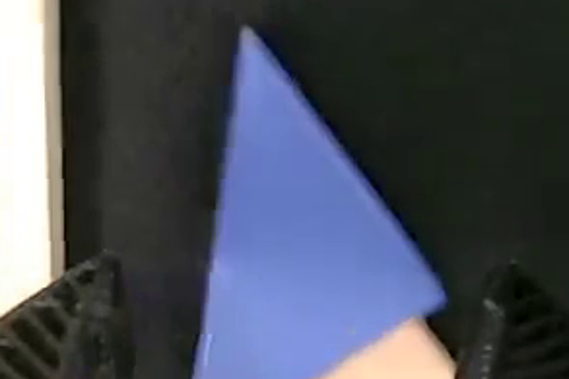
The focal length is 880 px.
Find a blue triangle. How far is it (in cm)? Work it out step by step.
Pixel: (313, 271)
Endpoints: (217, 240), (430, 270)
Size in pixels = sqrt((430 - 217)^2 + (270 - 240)^2) = 215 px
True size: about 3.0 cm
Distance = focal length * true size / size in pixels = 880 * 3.0 / 215 = 12.3 cm
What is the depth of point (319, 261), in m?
0.124
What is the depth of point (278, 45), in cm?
12.1
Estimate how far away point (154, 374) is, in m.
0.142
